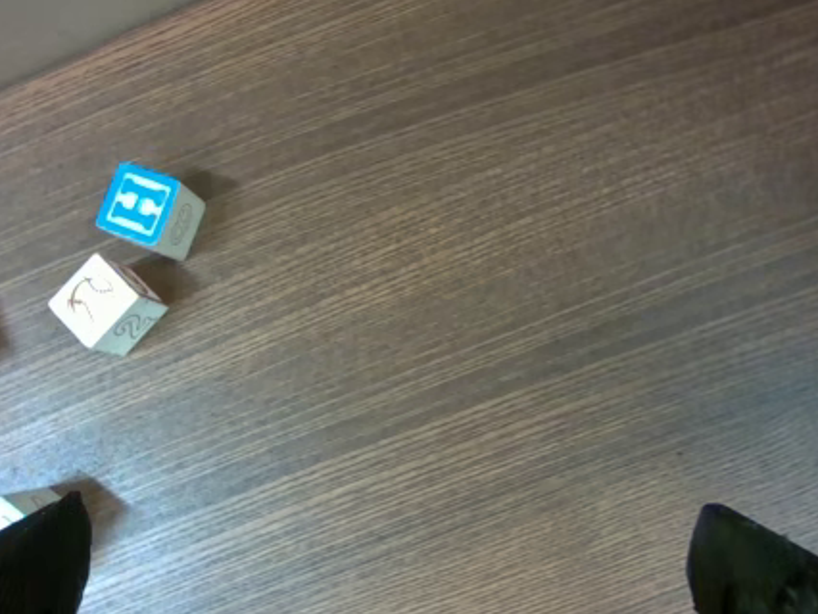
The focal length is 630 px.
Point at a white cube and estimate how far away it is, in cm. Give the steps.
Location: (108, 306)
Opposite edges: (73, 276), (139, 337)
Size in pixels = √((139 - 73)² + (337 - 276)²) = 90 px
Actual size ≈ 3.8 cm
Depth = focal length · actual size / size in pixels = 630 · 3.8 / 90 = 26.6 cm
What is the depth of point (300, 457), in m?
0.271
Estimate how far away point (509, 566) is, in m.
0.255
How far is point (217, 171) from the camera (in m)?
0.298
